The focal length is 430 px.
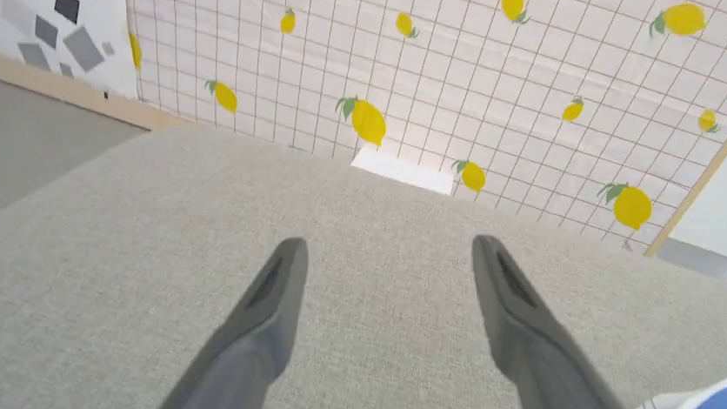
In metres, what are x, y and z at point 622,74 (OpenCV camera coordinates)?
(0.464, -0.234, 0.747)

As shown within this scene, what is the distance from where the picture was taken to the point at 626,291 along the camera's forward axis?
341 mm

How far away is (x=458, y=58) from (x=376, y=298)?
65.2 centimetres

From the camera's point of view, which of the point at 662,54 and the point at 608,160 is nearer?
the point at 662,54

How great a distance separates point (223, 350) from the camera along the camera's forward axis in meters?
0.076

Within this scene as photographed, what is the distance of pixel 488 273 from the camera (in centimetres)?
9.0

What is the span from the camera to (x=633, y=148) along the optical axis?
2.635 ft

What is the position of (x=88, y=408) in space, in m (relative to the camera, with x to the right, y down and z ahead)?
(-0.128, 0.095, 0.193)

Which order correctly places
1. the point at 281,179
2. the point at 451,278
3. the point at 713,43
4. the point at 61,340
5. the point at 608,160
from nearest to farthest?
the point at 61,340
the point at 451,278
the point at 281,179
the point at 713,43
the point at 608,160

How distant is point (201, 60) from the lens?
0.943 metres

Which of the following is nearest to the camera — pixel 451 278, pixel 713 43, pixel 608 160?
pixel 451 278

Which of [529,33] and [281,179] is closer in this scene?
[281,179]

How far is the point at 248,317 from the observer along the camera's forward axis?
0.274 ft

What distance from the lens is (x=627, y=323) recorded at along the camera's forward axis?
12.00 inches

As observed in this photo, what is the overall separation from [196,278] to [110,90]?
0.984 m

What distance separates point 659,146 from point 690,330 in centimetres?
60.4

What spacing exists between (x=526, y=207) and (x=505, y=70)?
30.0 cm

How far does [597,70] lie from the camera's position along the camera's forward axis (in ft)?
2.480

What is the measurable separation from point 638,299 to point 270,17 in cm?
80.0

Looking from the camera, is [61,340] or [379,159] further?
[379,159]

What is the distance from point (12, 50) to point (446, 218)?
4.051ft

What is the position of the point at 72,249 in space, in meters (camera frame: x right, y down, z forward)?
(-0.188, 0.029, 0.275)

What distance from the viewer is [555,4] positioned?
28.47 inches
